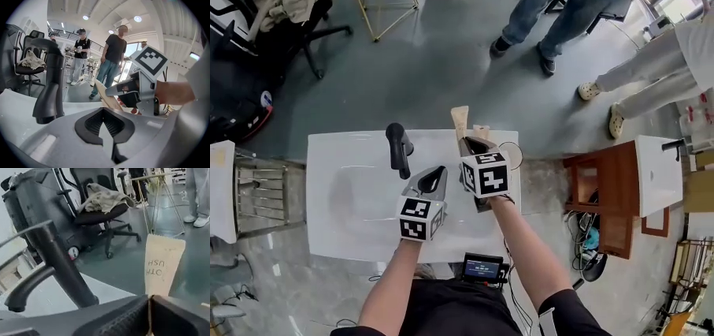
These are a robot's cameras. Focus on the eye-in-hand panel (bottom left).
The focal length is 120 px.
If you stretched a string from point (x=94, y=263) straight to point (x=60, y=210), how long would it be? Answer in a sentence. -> Measured in 3D, the distance from point (x=94, y=263) to point (x=60, y=210) is 0.67 m.
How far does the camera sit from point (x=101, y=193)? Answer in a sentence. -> The range from the camera to point (x=101, y=193) is 1.25 m.
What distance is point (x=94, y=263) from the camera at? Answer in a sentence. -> Along the camera's viewing axis, point (x=94, y=263) is 1.34 m out.
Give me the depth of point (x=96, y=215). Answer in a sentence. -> Point (x=96, y=215) is at a depth of 1.13 m.
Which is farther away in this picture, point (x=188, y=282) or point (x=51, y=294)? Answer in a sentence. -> Of the two, point (x=188, y=282) and point (x=51, y=294), the farther is point (x=188, y=282).
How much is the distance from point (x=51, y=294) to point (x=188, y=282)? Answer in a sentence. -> Between point (x=51, y=294) and point (x=188, y=282), the distance is 0.78 m.
